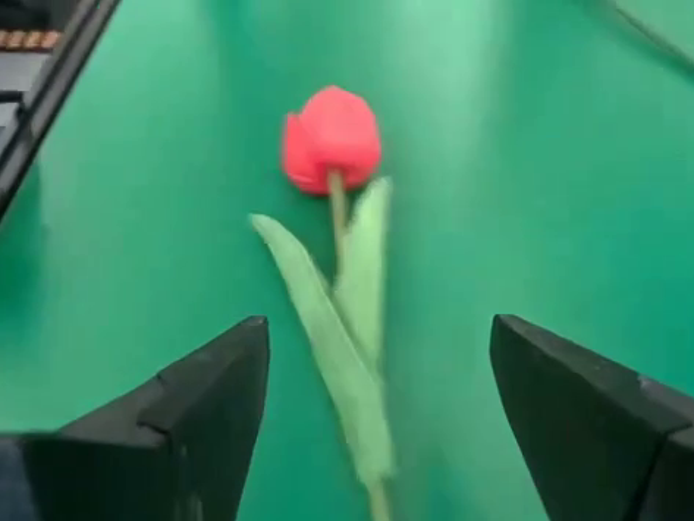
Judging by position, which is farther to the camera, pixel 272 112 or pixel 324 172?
pixel 272 112

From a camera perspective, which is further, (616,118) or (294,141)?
(616,118)

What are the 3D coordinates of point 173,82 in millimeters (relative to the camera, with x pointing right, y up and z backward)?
(-90, 93, -243)

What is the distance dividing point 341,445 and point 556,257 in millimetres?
108

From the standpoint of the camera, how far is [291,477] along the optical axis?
0.14 meters

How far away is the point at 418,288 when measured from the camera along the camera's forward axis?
17.8cm

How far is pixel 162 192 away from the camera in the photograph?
0.20 metres

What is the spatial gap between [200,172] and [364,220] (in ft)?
0.27

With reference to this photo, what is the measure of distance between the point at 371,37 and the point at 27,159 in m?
0.19

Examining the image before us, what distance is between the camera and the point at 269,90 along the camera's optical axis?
0.24 metres

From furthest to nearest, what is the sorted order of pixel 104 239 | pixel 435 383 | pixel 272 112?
pixel 272 112
pixel 104 239
pixel 435 383

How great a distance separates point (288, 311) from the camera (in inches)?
6.82

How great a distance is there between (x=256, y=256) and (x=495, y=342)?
0.11 metres

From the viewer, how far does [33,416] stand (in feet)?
0.51

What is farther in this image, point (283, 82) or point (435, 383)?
point (283, 82)

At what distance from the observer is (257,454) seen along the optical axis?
0.485 feet

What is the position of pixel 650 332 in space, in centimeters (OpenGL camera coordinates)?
(10.6, -2.5, -16.8)

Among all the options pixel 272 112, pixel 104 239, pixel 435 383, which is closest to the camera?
pixel 435 383

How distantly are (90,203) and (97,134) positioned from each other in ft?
0.14

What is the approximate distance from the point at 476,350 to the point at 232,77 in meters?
0.18

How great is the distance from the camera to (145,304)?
0.18 metres

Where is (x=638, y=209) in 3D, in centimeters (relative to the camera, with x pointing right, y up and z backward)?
(12.0, 2.1, -19.6)

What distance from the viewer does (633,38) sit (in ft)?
0.84
